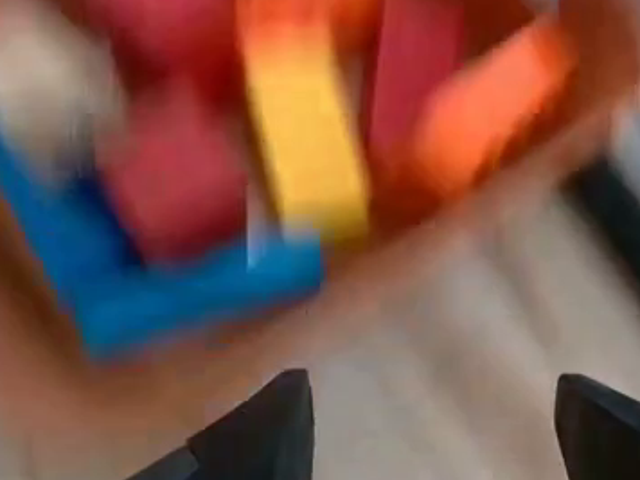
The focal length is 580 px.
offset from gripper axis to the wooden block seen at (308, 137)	Left by 34 millimeters and up by 39 millimeters.
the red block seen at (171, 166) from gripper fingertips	95 millimeters.
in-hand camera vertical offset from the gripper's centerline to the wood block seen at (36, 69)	Up by 59 millimeters.
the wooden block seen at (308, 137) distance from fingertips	101 millimeters.
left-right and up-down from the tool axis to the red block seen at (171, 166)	Left by 67 millimeters and up by 34 millimeters.
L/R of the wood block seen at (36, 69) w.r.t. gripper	Left.
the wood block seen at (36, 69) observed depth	162 millimeters.
